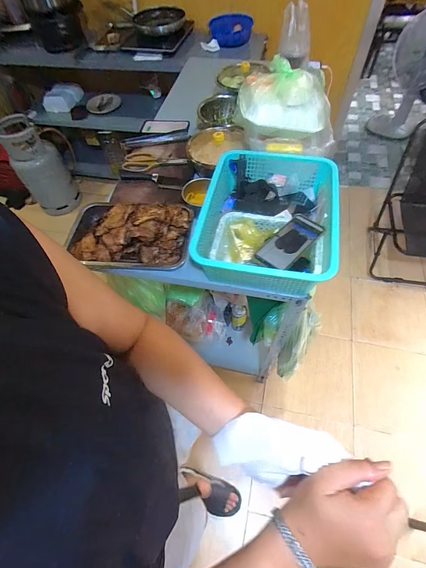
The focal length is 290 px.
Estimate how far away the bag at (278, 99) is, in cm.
77.4
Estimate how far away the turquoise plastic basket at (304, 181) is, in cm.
70.6
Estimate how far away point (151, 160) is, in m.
0.90
